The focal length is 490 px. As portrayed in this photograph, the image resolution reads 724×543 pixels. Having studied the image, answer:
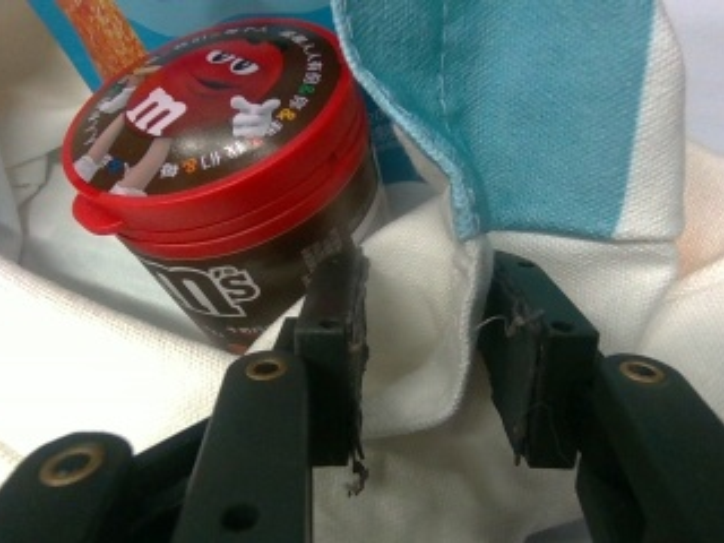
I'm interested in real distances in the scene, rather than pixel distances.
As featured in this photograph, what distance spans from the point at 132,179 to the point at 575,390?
83 millimetres

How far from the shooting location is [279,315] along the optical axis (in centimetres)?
10.2

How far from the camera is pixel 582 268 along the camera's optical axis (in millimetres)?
93

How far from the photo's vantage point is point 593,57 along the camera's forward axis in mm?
93

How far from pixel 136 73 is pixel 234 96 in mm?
33

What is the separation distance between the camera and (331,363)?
2.75 inches

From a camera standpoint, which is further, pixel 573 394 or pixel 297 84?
pixel 297 84

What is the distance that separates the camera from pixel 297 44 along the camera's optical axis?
0.107 metres

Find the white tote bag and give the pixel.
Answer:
[32, 363]

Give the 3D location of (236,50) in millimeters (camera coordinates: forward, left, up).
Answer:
(108, 27, 48)

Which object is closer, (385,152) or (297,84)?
(297,84)

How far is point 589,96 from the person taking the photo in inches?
3.80

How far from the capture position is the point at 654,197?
88 mm

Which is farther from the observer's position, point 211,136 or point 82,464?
point 211,136

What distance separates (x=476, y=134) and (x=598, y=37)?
30 mm

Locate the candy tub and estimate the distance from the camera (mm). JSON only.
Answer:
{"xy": [225, 170], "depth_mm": 88}

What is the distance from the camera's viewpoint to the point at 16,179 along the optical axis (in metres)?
0.223

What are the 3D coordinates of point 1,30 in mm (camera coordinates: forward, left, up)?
(208, 151, 101)

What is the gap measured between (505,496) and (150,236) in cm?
8.4
